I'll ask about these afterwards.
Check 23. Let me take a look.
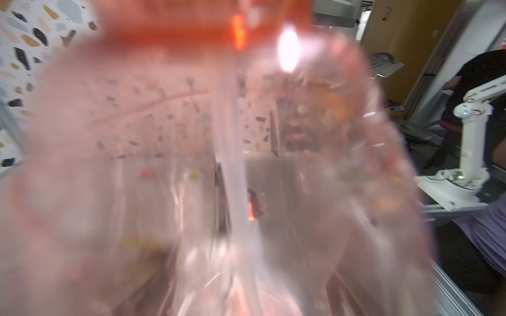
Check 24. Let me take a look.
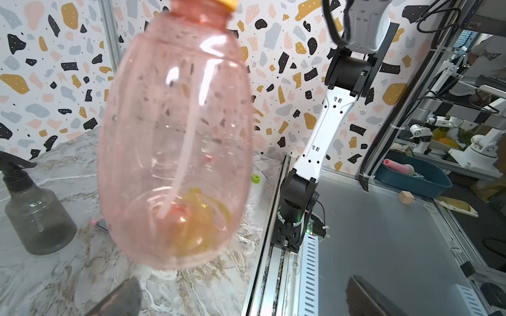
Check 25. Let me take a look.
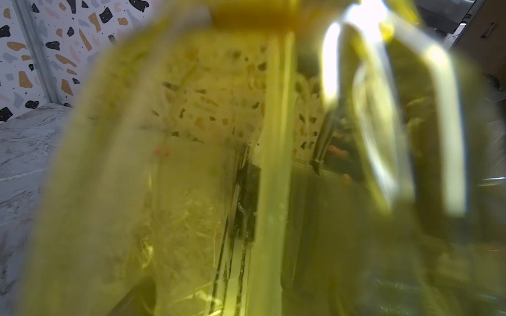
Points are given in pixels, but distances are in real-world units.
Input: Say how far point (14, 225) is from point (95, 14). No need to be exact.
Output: 58 cm.
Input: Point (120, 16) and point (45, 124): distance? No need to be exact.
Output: 38 cm.
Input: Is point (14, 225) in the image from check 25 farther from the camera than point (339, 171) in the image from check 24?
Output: No.
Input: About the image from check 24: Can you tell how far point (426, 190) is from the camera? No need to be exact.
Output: 75 cm.
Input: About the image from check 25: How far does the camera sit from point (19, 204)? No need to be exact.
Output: 41 cm.
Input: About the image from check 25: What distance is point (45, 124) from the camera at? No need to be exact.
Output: 61 cm.
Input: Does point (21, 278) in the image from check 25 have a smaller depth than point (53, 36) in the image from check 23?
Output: Yes.
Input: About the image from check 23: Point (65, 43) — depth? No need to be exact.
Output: 54 cm.
